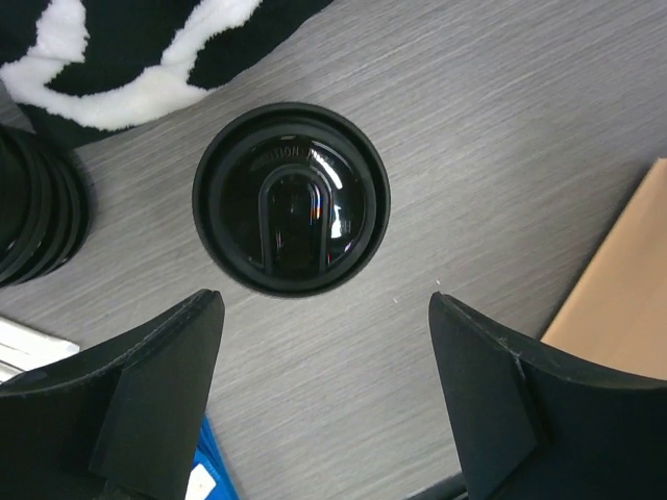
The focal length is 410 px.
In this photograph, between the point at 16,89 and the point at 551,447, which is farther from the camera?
the point at 16,89

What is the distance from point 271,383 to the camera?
0.307 meters

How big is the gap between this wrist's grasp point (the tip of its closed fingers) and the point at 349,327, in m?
0.160

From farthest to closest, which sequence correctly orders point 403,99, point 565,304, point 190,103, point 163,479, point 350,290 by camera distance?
point 565,304 → point 350,290 → point 403,99 → point 190,103 → point 163,479

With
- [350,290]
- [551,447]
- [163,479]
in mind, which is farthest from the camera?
[350,290]

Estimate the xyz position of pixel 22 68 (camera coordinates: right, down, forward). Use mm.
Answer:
(-168, -99, 218)

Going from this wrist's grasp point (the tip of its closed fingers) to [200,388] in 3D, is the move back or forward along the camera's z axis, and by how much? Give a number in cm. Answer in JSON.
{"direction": "back", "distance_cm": 2.6}

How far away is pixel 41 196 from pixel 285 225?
0.125m

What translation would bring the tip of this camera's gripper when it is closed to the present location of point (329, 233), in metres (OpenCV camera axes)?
(0.001, -0.026, 0.029)

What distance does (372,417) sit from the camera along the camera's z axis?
1.070 ft

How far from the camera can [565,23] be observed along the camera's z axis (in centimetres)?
27.0

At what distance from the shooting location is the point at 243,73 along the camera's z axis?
9.90 inches

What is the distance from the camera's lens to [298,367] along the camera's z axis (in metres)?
0.306

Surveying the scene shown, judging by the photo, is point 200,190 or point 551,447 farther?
point 200,190

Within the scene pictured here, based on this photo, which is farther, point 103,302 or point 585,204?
point 585,204

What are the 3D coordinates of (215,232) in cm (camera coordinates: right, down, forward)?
(-5.1, -0.8, 17.4)

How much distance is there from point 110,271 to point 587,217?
345 millimetres

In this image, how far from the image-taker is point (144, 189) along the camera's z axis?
0.260 metres

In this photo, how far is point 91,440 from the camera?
6.8 centimetres

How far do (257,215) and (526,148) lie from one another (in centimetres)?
21.2

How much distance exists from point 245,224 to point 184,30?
11.4 cm

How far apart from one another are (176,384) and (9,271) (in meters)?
0.153

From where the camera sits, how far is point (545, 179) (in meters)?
0.296

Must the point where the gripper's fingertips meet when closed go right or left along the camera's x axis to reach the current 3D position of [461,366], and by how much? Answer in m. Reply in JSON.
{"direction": "right", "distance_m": 0.039}

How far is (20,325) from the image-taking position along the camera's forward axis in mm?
269

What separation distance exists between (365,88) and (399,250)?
0.369ft

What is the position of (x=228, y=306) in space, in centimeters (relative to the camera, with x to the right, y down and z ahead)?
(-7.4, 3.8, 28.7)
